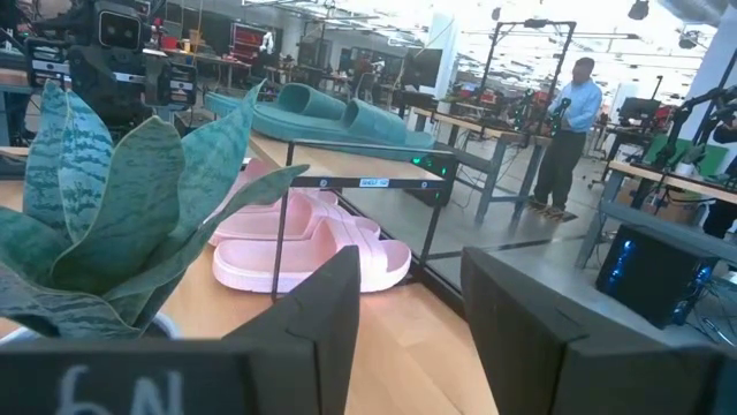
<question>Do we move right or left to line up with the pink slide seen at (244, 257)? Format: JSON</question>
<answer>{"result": "left"}</answer>
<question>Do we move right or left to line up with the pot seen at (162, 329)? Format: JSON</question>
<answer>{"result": "left"}</answer>
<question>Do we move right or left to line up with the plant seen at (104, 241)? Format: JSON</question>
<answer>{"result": "left"}</answer>
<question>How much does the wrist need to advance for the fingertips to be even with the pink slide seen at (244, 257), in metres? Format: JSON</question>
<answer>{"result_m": 0.304}</answer>
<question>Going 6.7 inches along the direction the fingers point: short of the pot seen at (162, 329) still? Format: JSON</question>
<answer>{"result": false}</answer>
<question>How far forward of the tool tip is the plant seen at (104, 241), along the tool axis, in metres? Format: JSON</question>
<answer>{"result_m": 0.043}</answer>
